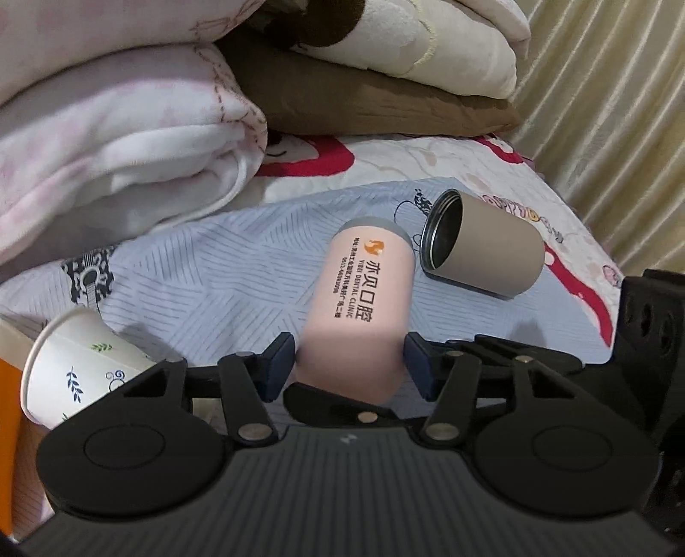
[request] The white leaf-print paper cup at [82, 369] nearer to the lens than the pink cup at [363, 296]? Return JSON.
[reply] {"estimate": true}
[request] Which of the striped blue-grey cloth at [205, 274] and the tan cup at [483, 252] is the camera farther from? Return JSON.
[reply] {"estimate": "tan cup"}
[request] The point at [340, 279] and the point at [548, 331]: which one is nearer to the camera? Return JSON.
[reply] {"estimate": "point at [340, 279]"}
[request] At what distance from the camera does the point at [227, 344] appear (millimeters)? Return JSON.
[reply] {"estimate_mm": 179}
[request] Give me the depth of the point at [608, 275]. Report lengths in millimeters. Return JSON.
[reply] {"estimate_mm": 494}
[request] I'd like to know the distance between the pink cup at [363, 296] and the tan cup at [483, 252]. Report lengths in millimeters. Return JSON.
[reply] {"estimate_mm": 132}
